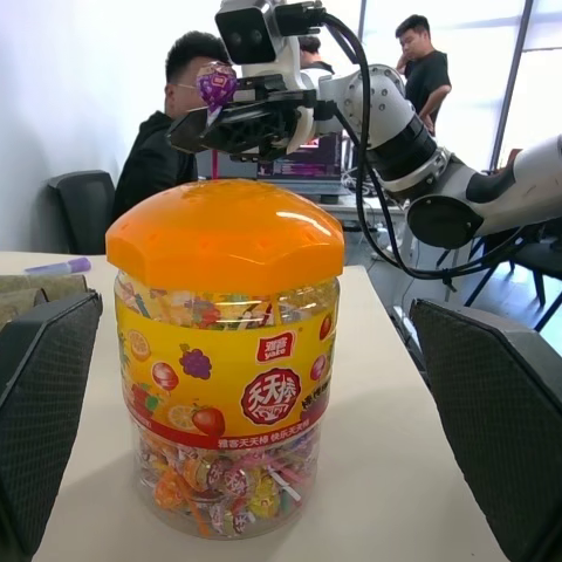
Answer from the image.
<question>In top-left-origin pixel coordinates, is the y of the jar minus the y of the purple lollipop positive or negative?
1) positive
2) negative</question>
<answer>1) positive</answer>
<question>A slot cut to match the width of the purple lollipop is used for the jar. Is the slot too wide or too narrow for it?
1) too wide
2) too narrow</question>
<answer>2) too narrow</answer>
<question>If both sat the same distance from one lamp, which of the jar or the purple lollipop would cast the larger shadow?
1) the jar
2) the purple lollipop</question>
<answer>1) the jar</answer>
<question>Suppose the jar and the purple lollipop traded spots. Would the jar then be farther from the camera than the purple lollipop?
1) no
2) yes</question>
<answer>2) yes</answer>
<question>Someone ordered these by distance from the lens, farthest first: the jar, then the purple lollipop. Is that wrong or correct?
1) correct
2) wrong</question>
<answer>2) wrong</answer>
